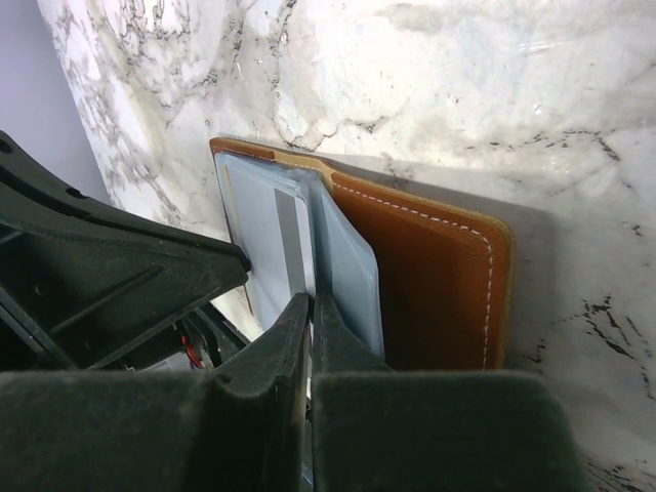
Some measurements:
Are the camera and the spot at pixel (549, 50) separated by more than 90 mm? no
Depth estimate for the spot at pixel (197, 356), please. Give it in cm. 41.5 cm
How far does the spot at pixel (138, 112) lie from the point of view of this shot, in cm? 29.4 cm
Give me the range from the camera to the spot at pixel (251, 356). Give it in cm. 8.6 cm
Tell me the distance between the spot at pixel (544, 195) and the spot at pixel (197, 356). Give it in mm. 399 mm
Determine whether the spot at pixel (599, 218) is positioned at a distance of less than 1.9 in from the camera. no
